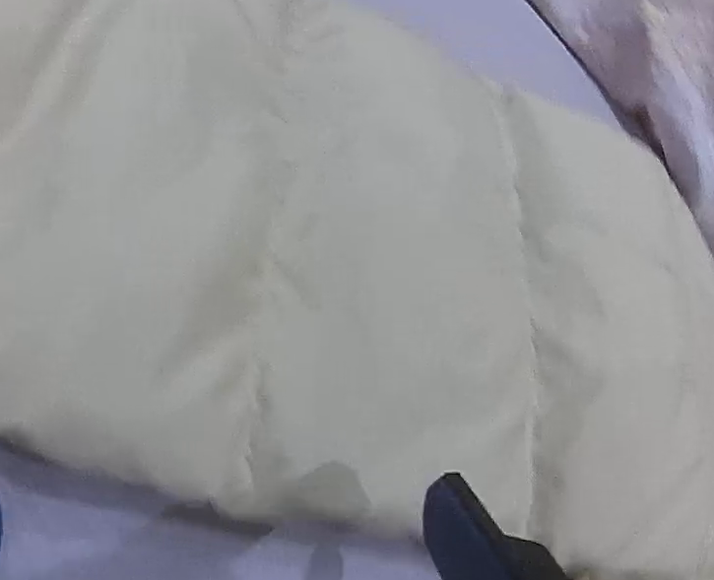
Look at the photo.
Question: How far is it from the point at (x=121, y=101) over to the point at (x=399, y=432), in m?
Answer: Looks like 0.096 m.

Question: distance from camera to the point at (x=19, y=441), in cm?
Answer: Its depth is about 8.9 cm.

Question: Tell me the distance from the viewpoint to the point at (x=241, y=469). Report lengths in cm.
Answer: It's roughly 11.5 cm from the lens.

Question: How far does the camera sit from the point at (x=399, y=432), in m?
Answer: Roughly 0.139 m from the viewpoint.

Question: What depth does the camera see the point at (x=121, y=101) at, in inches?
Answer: Its depth is about 4.5 in.

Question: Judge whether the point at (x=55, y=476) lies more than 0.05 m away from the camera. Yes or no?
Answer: Yes

